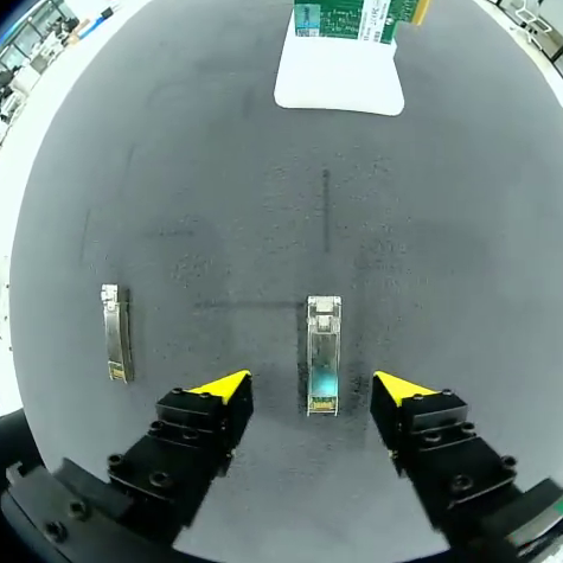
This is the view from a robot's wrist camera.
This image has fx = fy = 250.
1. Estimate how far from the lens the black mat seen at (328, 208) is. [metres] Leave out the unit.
0.119
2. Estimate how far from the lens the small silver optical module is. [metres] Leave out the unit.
0.112
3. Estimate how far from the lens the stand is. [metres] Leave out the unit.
0.120
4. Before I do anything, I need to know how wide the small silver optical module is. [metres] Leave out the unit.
0.015
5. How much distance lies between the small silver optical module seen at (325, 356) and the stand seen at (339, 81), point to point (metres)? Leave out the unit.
0.162
